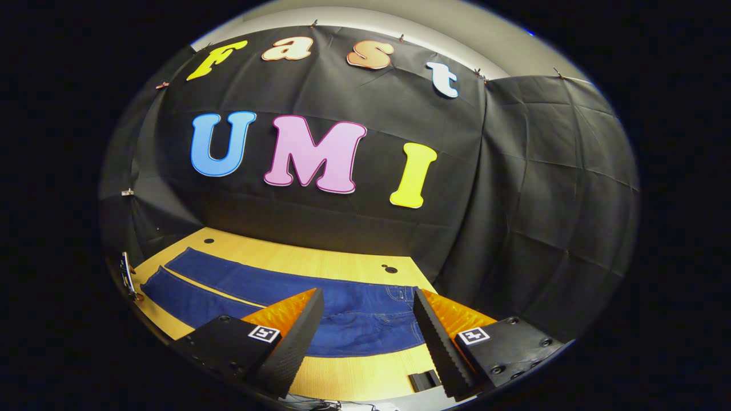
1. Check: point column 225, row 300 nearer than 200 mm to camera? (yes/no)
no
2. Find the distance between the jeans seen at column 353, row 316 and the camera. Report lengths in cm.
The camera is 41.1 cm from the jeans seen at column 353, row 316.
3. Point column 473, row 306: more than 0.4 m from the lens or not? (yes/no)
yes
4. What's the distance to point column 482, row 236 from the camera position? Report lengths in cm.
About 81.2 cm.
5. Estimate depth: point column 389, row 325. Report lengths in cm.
It's 39.5 cm away.
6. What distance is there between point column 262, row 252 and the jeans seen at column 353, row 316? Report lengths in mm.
~471 mm
